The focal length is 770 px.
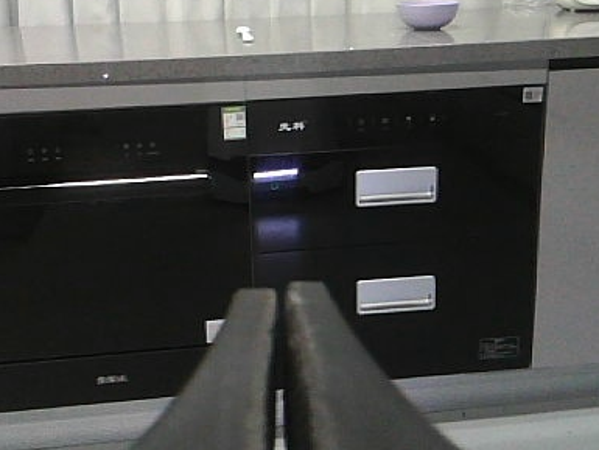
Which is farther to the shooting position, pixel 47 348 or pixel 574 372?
pixel 574 372

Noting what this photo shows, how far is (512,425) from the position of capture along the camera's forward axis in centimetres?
171.3

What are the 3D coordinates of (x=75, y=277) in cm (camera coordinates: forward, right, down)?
(149.7, -43.3, 10.2)

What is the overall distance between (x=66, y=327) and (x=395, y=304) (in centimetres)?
65.8

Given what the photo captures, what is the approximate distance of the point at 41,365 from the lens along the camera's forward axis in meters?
1.56

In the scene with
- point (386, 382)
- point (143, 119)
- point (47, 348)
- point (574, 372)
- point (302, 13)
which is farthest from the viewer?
point (302, 13)

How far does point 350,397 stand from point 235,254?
57.08 inches

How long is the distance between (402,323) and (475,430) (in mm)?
292

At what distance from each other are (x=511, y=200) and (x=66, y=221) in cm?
87.6

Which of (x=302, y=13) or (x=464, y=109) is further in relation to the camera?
(x=302, y=13)

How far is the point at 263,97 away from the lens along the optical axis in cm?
142.2

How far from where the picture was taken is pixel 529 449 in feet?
5.37

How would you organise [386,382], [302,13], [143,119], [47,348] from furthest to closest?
1. [302,13]
2. [47,348]
3. [143,119]
4. [386,382]

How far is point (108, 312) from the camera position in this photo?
1534 millimetres

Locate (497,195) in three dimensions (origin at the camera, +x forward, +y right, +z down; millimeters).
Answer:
(1561, 396, -60)

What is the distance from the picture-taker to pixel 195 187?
1466 mm

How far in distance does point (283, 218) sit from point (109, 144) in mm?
366

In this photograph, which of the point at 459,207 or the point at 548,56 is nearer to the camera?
the point at 548,56

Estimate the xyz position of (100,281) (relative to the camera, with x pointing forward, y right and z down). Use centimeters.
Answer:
(150.7, -38.7, 10.8)

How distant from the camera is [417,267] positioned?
1.57 m

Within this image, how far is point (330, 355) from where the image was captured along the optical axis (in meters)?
0.10

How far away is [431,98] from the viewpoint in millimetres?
1468

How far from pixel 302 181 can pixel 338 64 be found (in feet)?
0.78
